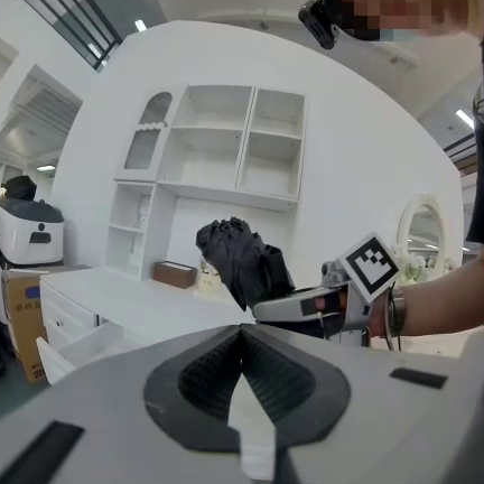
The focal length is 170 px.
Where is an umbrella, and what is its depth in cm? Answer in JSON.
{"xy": [240, 258], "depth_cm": 21.6}
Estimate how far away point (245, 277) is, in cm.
21.1
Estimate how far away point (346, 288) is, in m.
0.175
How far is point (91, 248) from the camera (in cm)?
110.7
